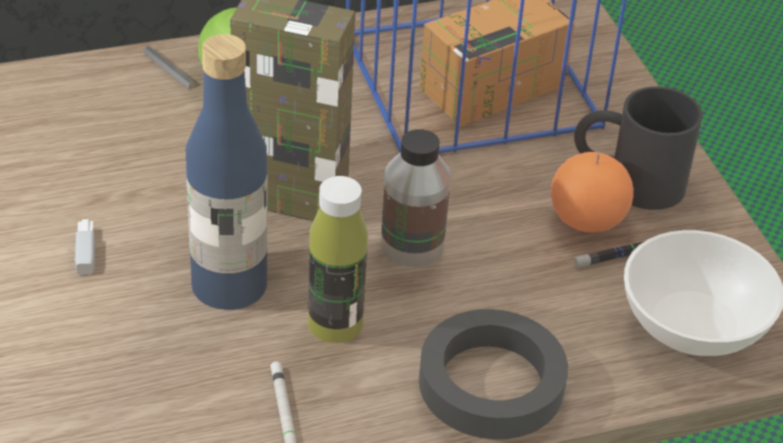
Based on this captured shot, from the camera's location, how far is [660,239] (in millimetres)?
1308

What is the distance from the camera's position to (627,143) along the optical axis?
1371 mm

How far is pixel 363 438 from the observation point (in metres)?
1.20

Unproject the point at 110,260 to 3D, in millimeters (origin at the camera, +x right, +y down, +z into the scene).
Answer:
(-225, 31, 1321)

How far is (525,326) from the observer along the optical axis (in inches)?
49.44

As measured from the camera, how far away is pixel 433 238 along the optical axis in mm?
1318

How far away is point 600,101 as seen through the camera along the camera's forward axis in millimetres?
1507

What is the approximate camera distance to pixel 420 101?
1.49m

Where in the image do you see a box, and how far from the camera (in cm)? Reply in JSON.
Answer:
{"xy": [298, 95], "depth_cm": 128.3}

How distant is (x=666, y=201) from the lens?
4.576 ft

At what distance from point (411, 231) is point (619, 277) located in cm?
17.5

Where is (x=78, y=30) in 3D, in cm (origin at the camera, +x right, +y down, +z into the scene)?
(-33.4, -20.4, 176.5)

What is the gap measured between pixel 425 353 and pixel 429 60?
1.129ft

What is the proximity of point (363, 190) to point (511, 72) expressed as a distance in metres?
0.18

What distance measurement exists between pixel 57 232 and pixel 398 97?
0.34 m

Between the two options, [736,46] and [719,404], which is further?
[736,46]

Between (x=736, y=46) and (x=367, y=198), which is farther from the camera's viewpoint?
(x=736, y=46)

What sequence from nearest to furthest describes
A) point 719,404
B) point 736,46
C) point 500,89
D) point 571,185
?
1. point 719,404
2. point 571,185
3. point 500,89
4. point 736,46
